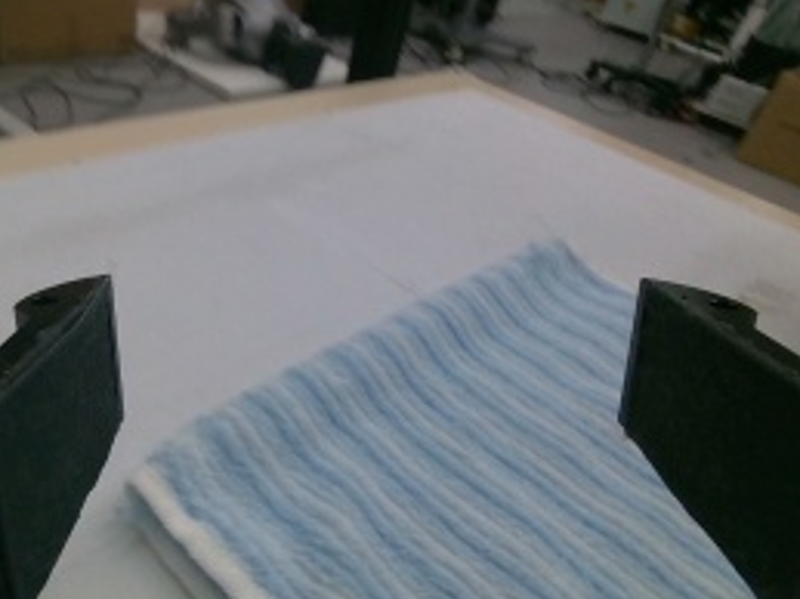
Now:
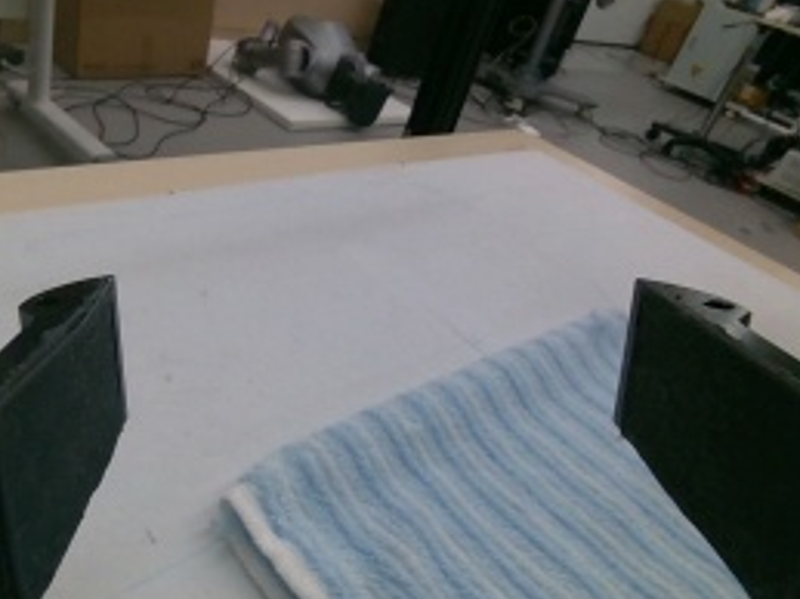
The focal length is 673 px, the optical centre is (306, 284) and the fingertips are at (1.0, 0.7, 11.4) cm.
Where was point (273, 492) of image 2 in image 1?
[185, 469]
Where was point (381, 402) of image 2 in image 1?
[306, 359]
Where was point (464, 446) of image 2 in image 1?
[399, 395]
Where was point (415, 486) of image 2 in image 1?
[346, 444]
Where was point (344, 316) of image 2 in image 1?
[266, 272]
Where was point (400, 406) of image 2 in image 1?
[326, 361]
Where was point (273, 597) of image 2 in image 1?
[191, 585]
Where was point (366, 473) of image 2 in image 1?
[290, 437]
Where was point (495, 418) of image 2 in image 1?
[432, 363]
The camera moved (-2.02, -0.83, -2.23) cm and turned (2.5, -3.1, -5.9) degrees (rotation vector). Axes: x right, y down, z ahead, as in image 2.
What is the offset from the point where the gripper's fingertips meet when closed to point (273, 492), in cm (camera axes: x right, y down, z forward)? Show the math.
Same point in image 1: (185, 469)
Lens distortion: small
Corrected for the turn = (185, 469) rotated by (-2.5, 3.1, 5.9) degrees = (201, 487)
Shift in x = 201 - 273 = -72 px
Pixels from centre = 201 - 306 = -105 px
Depth = (focal length * move right - pixels from centre * move ahead) / shift = (673 * (-2.02) - (-105) * (-2.23)) / (-72) = (-1359.46 - 234.15) / (-72) = -1593.61 / (-72) = 22.1 cm
Right of the camera = (x - centre x) * depth / focal length = (273 - 306) * 22.1 / 673 = -1.1 cm
Down from the camera = (y - centre y) * depth / focal length = (492 - 284) * 22.1 / 673 = 6.8 cm
From the fingertips = (right, down, depth) - fingertips = (-1.1, 6.8, 22.1) - (1.0, 0.7, 11.4) = (-2.1, 6.1, 10.7) cm
Between the fingers? no
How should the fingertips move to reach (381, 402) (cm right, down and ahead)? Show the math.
Same point in image 1: (306, 359)
Lens distortion: small
Corrected for the turn = (306, 359) rotated by (-2.5, 3.1, 5.9) degrees = (333, 390)
Shift in x = 333 - 381 = -48 px
Pixels from centre = 333 - 306 = 27 px
Depth = (focal length * move right - pixels from centre * move ahead) / shift = (673 * (-2.02) - 27 * (-2.23)) / (-48) = (-1359.46 - (-60.21)) / (-48) = -1299.25 / (-48) = 27.1 cm
Right of the camera = (x - centre x) * depth / focal length = (381 - 306) * 27.1 / 673 = 3.0 cm
Down from the camera = (y - centre y) * depth / focal length = (402 - 284) * 27.1 / 673 = 4.8 cm
From the fingertips = (right, down, depth) - fingertips = (3.0, 4.8, 27.1) - (1.0, 0.7, 11.4) = (2.0, 4.1, 15.7) cm
Between the fingers? no
